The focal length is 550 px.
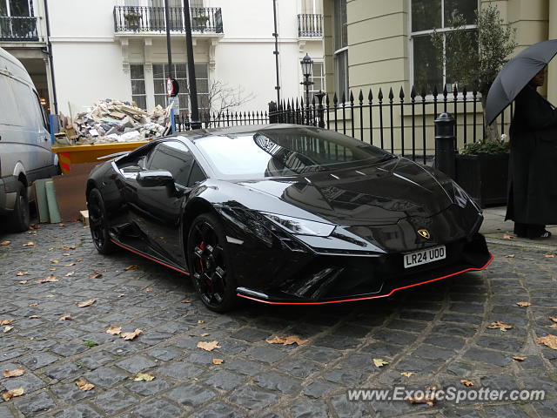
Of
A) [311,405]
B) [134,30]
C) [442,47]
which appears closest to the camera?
[311,405]

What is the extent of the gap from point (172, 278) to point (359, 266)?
2430mm

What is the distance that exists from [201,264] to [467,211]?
2008mm

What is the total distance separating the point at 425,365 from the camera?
9.95ft

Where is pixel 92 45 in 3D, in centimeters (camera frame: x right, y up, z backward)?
(-812, 713, -2425)

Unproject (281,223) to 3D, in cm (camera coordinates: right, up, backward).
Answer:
(2, -9, -351)

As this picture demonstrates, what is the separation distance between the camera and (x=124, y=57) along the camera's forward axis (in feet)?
81.1

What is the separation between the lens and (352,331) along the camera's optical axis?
3.57m

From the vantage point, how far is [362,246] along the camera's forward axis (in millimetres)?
3354

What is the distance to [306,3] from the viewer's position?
27297mm

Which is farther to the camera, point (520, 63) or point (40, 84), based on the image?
point (40, 84)

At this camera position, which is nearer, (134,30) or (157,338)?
(157,338)

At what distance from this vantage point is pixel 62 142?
10336 millimetres

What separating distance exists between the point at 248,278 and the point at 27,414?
1505 mm

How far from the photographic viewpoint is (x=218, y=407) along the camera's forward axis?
2.76m

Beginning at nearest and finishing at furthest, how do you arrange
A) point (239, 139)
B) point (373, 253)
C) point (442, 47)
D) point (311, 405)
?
point (311, 405)
point (373, 253)
point (239, 139)
point (442, 47)

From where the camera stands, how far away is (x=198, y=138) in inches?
193

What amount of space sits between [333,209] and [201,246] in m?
1.14

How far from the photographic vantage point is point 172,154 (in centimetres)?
511

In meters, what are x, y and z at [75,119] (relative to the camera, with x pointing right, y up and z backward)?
(-4.19, 1.84, -11.43)

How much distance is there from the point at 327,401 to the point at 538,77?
409 centimetres

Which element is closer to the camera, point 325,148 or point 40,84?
point 325,148

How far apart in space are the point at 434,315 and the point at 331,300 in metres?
0.82
